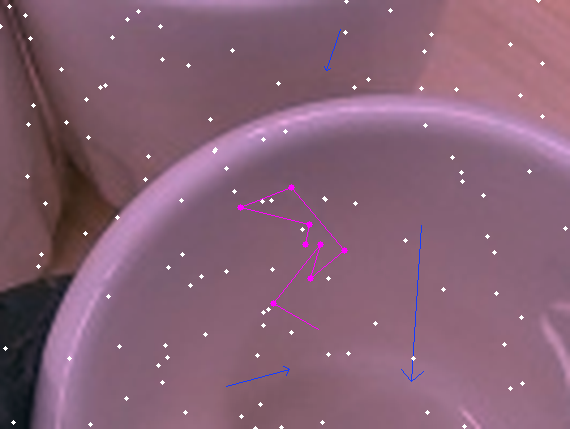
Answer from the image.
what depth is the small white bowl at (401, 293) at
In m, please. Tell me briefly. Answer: Looks like 0.099 m.
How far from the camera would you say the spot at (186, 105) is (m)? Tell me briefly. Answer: Around 0.115 m.
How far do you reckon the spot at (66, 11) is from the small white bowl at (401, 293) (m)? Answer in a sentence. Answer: My estimate is 0.048 m.
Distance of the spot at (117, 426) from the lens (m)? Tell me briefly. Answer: Close to 0.087 m.
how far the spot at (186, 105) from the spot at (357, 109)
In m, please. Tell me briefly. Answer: Looks like 0.036 m.
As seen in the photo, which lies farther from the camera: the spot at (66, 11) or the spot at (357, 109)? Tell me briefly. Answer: Probably the spot at (66, 11).
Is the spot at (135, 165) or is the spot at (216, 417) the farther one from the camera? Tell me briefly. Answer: Looks like the spot at (135, 165).
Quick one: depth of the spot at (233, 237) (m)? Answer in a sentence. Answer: I'd estimate 0.089 m.
